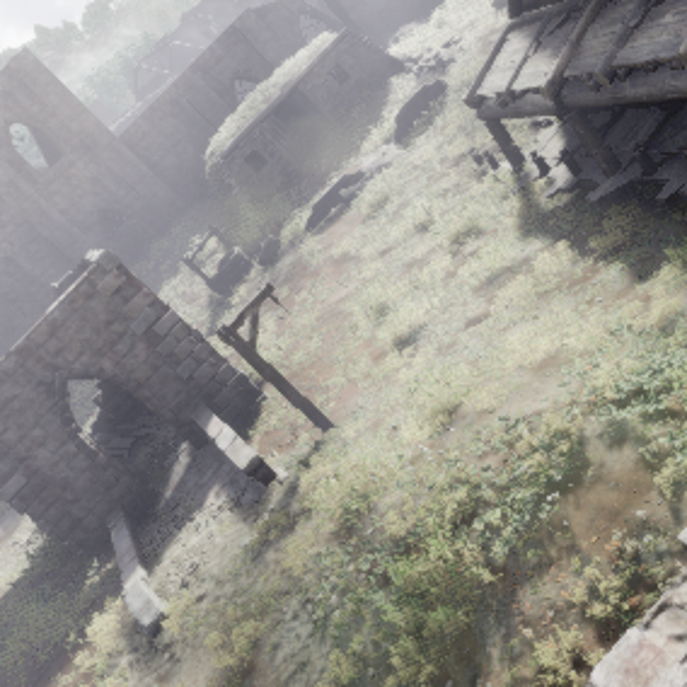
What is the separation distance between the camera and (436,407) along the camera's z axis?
46.6ft

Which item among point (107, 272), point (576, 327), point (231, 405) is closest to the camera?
point (576, 327)

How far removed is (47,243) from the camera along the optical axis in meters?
37.8

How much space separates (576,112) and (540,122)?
6621mm

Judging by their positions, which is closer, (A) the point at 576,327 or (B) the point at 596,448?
(B) the point at 596,448

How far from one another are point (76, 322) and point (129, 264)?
18.9 metres

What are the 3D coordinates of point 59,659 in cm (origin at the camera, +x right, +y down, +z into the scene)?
(-562, 610, 1596)

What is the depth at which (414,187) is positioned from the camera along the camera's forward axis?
84.3 feet

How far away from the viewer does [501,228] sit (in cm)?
1987

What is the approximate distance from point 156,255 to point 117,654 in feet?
82.1

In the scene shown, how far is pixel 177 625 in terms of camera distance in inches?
559

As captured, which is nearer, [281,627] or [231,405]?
[281,627]

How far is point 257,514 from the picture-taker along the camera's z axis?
15790mm

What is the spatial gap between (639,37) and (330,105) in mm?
20789

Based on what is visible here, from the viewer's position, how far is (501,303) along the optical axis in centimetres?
1687

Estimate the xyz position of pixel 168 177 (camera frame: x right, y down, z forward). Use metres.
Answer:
(-9.16, -8.80, 39.50)

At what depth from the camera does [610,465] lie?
36.1 feet

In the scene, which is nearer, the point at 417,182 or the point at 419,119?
the point at 417,182

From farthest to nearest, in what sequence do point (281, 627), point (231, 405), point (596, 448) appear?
point (231, 405)
point (281, 627)
point (596, 448)

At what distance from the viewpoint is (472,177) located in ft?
76.7

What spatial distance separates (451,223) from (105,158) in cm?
2323

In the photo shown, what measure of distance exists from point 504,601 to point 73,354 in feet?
41.5

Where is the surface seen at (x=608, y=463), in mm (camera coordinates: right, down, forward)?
(3680, 1594, 11056)
